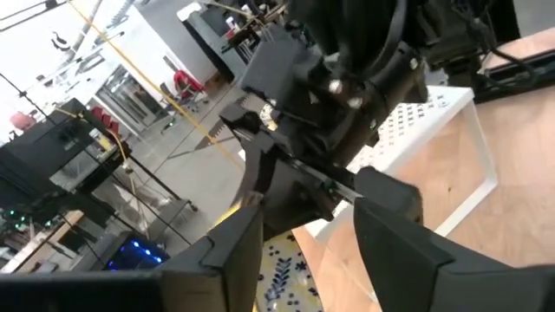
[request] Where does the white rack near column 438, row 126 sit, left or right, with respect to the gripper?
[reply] Right.
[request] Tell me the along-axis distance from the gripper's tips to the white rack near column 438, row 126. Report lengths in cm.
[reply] Roughly 19.3cm.
